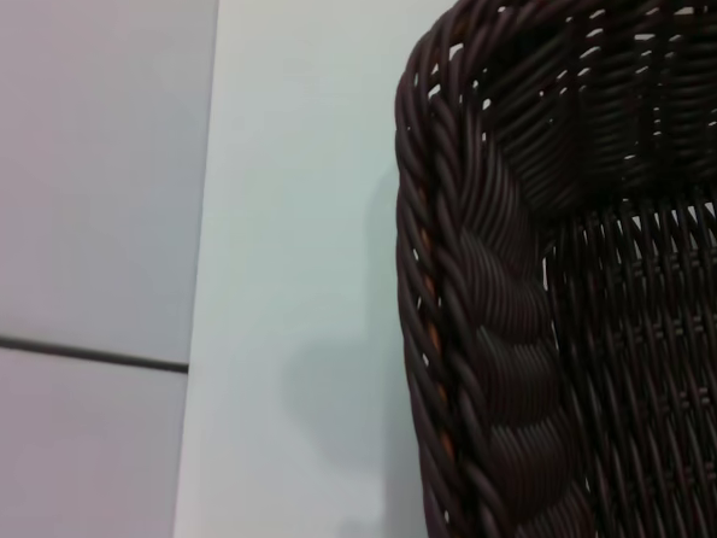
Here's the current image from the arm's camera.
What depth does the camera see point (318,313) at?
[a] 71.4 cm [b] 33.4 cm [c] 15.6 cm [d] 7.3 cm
b

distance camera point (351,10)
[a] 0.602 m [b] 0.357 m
b

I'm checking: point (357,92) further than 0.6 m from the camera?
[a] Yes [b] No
b

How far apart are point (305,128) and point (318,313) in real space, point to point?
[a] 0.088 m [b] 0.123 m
a

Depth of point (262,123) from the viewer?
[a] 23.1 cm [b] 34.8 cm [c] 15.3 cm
b

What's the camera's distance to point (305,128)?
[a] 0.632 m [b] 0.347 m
b

